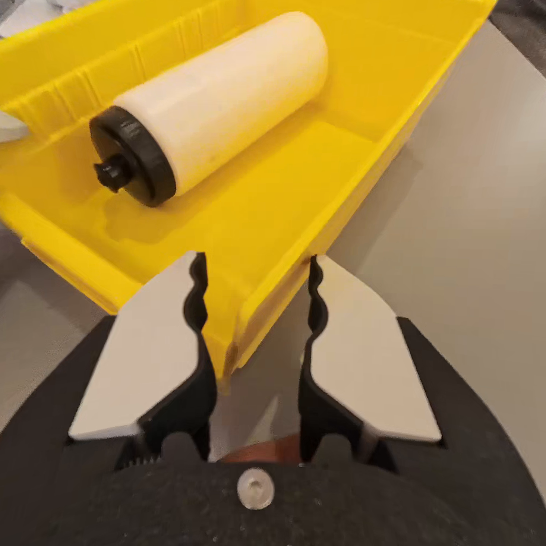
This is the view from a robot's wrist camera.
Tell me which of pixel [43, 430] and pixel [214, 46] sits nearer to the lens.
pixel [43, 430]

Estimate the camera's range to pixel [52, 132].
roughly 0.197 meters

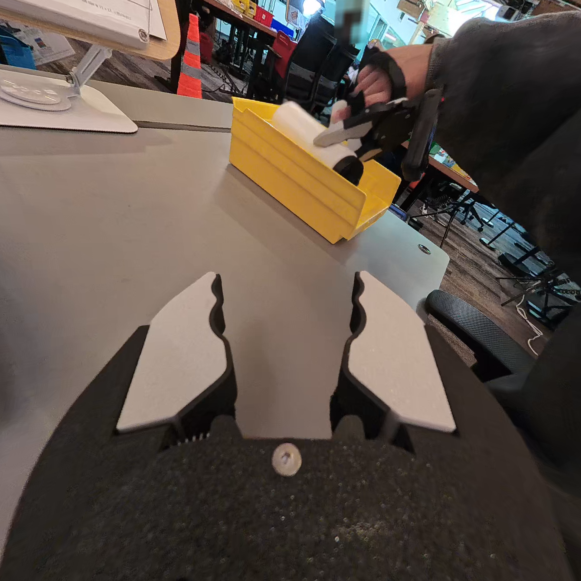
Tell me which of pixel [5, 405] and pixel [543, 322] sits nearer to the lens.
pixel [5, 405]

Estimate the camera's range to pixel [238, 227].
roughly 0.354 meters

